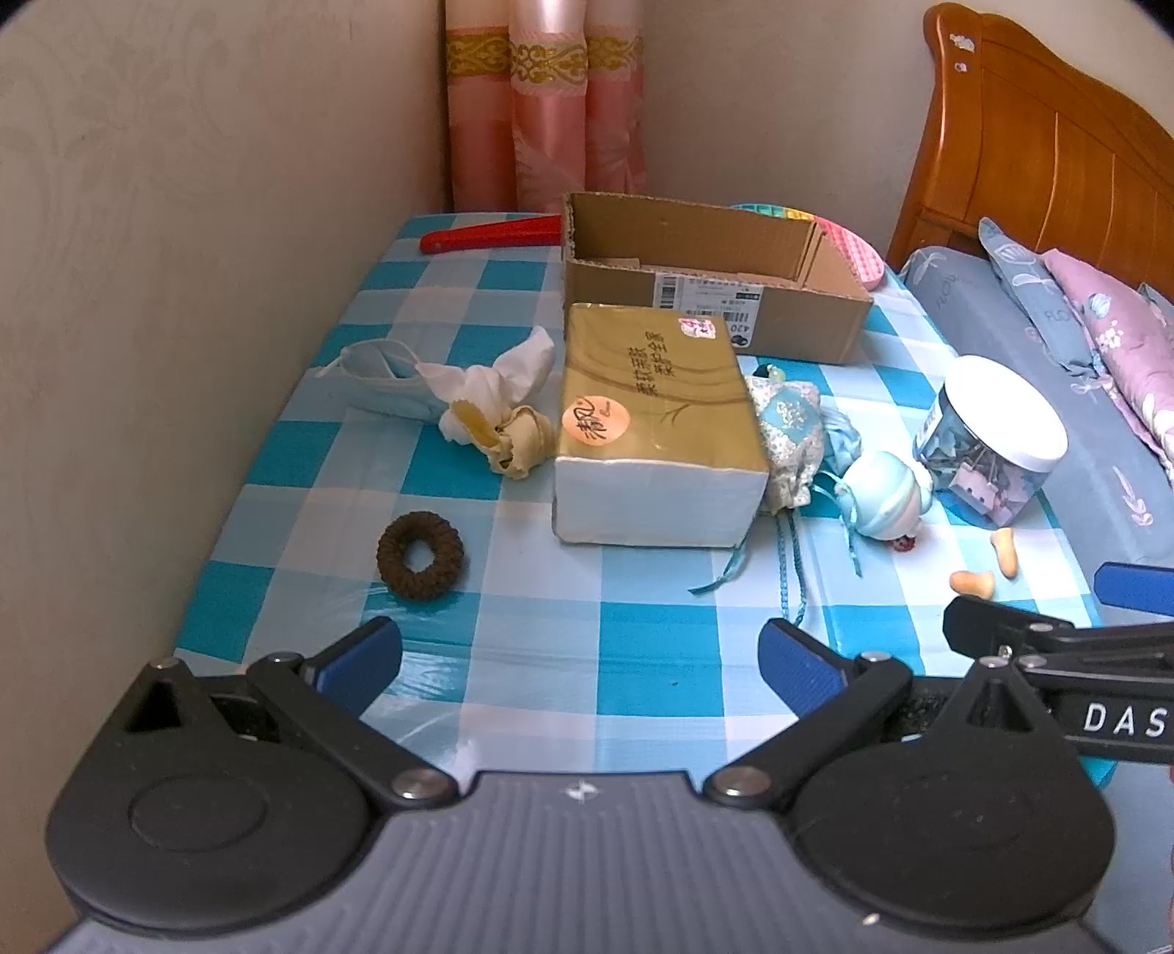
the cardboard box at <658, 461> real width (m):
0.09
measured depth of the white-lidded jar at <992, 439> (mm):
246
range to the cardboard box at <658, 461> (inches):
9
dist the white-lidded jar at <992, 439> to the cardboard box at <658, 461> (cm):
20
